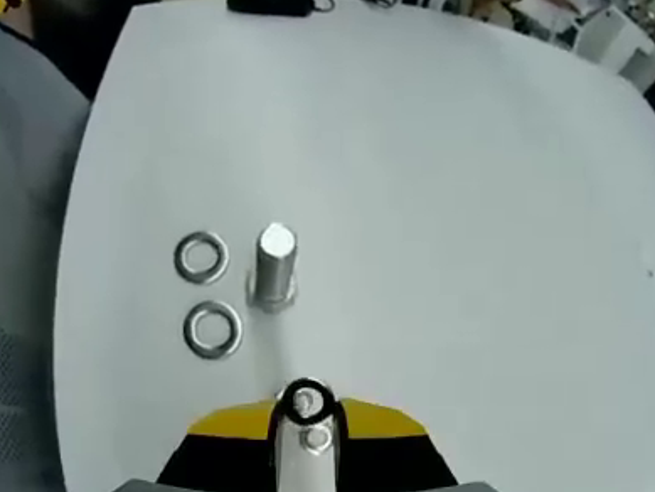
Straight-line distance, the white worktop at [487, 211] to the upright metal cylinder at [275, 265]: 208 millimetres.
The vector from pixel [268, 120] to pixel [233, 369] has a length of 204 millimetres.
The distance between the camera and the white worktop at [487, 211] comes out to 289 millimetres.
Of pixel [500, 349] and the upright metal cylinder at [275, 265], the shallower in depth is the upright metal cylinder at [275, 265].
